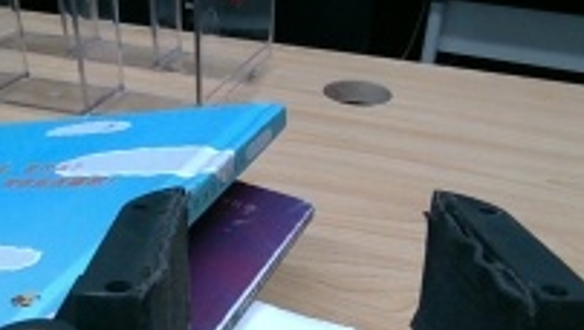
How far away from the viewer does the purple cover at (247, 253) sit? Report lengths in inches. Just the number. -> 8.1
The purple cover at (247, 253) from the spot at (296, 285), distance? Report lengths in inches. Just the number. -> 2.6
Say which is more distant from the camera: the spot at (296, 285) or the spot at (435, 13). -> spot at (435, 13)
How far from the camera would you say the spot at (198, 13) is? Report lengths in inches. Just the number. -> 14.1
